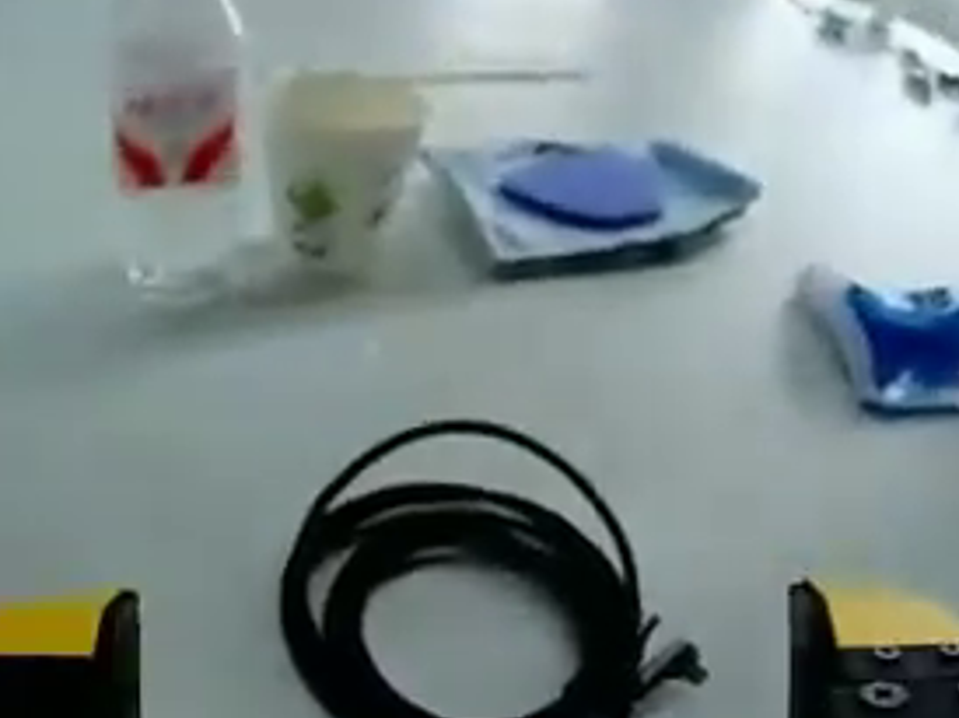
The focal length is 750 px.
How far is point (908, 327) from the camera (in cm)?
35.5
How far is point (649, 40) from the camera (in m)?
0.814
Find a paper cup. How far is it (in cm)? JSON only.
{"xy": [344, 127], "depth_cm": 30.9}
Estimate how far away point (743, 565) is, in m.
0.251
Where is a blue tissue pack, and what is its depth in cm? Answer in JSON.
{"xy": [918, 348], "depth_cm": 35.6}
